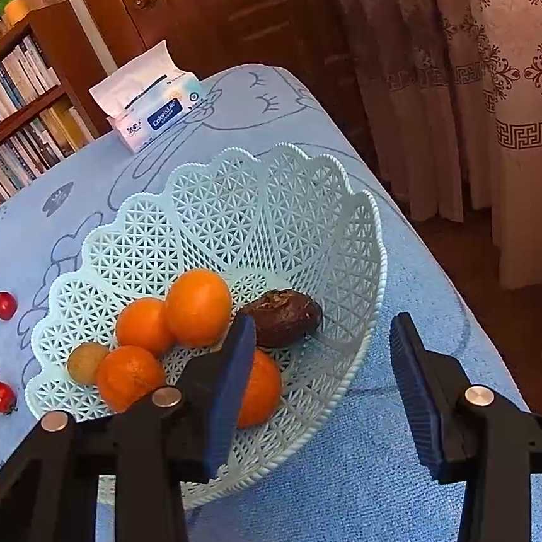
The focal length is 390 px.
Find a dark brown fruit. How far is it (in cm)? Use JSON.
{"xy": [286, 315], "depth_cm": 17.0}
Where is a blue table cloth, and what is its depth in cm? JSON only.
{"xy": [346, 540], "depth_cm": 11.2}
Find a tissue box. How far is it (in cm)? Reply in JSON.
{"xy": [167, 99], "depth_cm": 45.6}
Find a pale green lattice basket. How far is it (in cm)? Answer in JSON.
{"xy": [283, 219], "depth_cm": 23.8}
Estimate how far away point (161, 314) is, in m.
0.202
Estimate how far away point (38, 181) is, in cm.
55.2
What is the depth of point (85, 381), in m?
0.176
